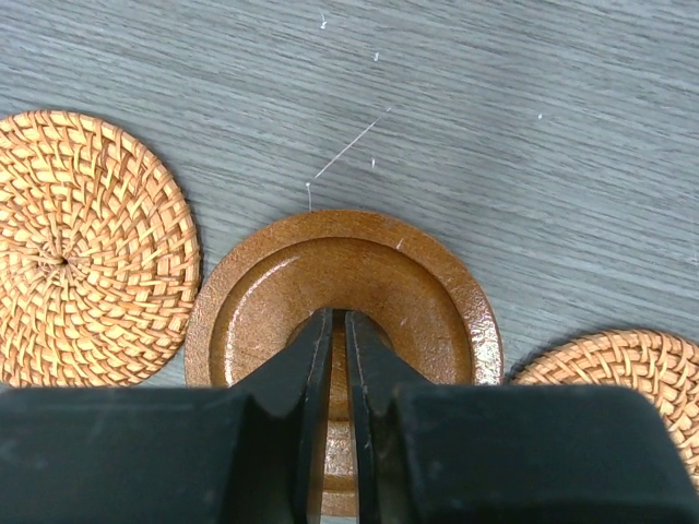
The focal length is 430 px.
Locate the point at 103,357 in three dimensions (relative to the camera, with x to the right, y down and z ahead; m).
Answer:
(-0.090, 0.034, 0.159)

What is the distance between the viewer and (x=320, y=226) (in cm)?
14.3

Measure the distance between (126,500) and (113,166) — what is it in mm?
147

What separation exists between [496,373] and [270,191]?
0.326 feet

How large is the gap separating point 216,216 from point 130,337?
55 mm

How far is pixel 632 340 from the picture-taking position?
14.4 centimetres

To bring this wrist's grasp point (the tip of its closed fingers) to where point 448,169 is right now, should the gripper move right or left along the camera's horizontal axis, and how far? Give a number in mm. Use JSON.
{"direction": "right", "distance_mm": 38}

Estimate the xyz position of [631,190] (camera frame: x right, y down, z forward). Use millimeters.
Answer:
(96, -26, 142)

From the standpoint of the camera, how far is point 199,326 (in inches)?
5.90

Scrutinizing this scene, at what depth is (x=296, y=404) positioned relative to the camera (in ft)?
0.226

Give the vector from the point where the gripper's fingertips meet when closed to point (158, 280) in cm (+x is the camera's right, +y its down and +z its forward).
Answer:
(-6.4, -1.3, 0.3)

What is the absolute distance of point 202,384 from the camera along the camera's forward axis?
0.501 ft

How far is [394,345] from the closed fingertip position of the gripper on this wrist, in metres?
0.022

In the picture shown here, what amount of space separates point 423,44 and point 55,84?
0.131 metres

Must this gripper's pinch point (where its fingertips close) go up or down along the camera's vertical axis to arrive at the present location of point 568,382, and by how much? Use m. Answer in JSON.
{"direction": "down", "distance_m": 0.022}

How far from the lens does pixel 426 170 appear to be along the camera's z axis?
14.7 cm

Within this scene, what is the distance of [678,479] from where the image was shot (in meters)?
0.030

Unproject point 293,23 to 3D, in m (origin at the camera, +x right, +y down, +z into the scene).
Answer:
(-0.017, -0.082, 0.144)

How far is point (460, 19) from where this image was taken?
139 millimetres

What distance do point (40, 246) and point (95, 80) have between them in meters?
0.064

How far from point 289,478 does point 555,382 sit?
0.385ft

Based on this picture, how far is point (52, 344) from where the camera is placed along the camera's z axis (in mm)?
161
